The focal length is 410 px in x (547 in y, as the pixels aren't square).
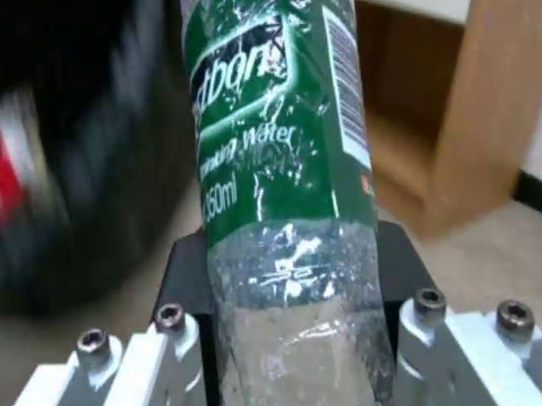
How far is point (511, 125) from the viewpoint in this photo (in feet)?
2.54

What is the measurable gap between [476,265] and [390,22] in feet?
1.87

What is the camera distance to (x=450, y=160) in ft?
2.24

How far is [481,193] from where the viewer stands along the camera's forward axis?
78.1 centimetres

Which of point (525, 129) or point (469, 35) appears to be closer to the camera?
point (469, 35)

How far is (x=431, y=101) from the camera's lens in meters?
1.00

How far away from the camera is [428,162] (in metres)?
0.78

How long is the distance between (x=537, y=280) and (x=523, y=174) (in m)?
0.28

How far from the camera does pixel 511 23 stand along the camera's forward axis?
66.6 cm

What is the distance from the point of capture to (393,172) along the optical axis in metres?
0.75

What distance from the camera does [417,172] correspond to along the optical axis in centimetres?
73.9

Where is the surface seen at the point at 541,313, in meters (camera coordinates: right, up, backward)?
(0.383, -0.118, -0.594)

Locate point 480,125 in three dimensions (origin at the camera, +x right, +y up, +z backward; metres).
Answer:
(0.358, 0.101, -0.707)

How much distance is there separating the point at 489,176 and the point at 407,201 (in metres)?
0.18

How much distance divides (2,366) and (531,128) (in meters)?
0.95
